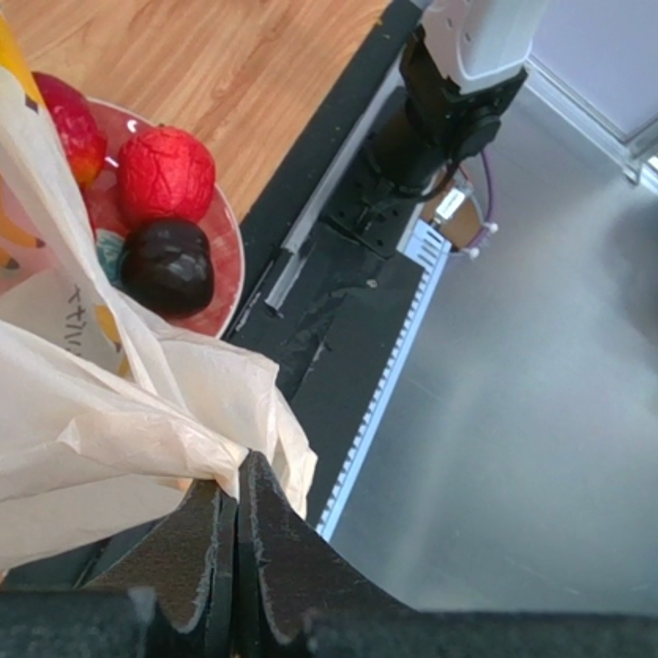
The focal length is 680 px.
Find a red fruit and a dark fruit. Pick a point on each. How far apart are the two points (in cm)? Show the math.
Red fruit: at (169, 174), depth ≈ 42.8 cm
Dark fruit: at (164, 264), depth ≈ 41.7 cm
Offset across the image ≈ 5.9 cm
Depth offset = 42.8 - 41.7 = 1.1 cm
Total distance = sqrt(offset across the image^2 + depth offset^2) = sqrt(5.9^2 + 1.1^2) = 6.0 cm
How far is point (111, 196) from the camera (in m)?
0.444
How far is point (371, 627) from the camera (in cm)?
3.4
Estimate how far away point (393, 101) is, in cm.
64.6
